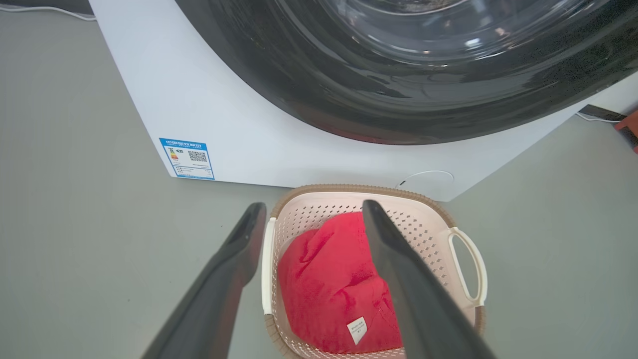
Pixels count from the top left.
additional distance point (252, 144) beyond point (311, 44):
14.9 cm.
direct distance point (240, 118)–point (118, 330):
35.8 cm.
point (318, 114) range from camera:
27.3 cm.
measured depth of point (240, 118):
32.4 cm.
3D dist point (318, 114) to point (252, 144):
14.2 cm.
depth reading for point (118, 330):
33.7 cm.
